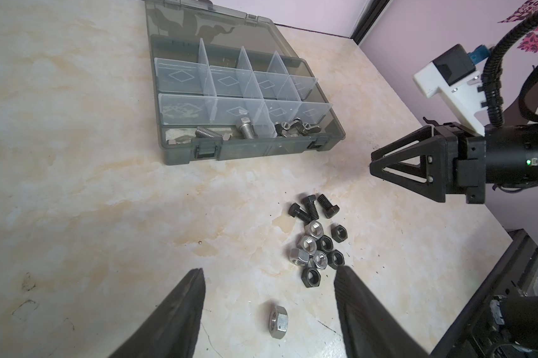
Input: Turning the photo 90 degrees so its left edge becomes the bottom, would the black screw at (331, 210) be above or below the gripper?
A: below
B: above
Output: B
Input: Reading the image from its top edge downward, does the silver nut at (278, 316) come after the black screw at (331, 210)?
A: yes
B: no
Output: A
Input: Relative to the silver nut at (278, 316), does the black screw at (331, 210) belong to the background or the foreground of the shot?
A: the foreground
B: the background
Output: B
Input: Suppose the silver nut at (278, 316) and the black screw at (331, 210) were shifted, keeping their distances from the camera, so it looked straight through both. Which would be at the back, the black screw at (331, 210) or the silver nut at (278, 316)?
A: the black screw
B: the silver nut
Output: A
